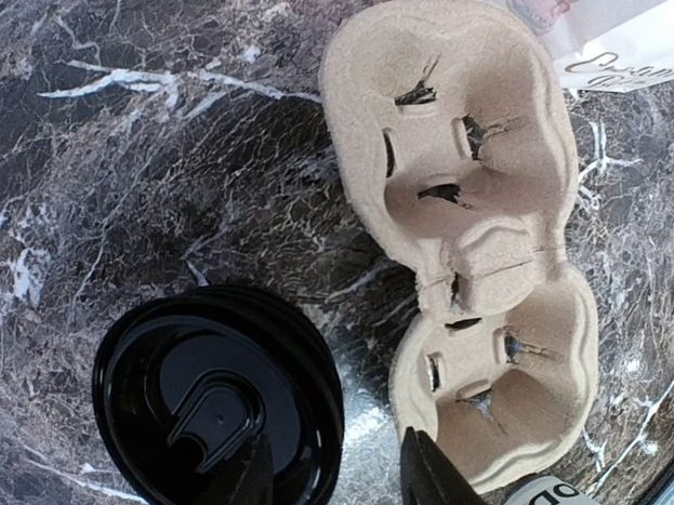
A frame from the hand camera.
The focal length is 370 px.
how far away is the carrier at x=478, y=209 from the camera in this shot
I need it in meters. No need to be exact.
0.14 meters.
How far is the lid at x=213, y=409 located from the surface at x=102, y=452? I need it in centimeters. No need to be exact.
11 centimeters.
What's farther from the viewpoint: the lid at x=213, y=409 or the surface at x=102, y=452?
The surface at x=102, y=452.
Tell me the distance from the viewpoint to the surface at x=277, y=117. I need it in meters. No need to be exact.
0.16 meters.
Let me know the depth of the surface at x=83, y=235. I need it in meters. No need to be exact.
0.15 meters.
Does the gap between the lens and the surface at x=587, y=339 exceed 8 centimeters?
Yes.
